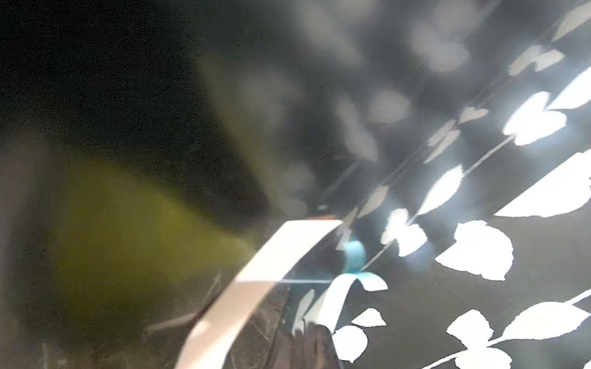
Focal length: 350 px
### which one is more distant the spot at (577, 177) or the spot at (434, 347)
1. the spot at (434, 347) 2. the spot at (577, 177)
1

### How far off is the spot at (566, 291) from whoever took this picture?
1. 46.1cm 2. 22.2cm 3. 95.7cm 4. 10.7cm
1

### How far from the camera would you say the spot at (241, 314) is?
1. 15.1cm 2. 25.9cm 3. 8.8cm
3

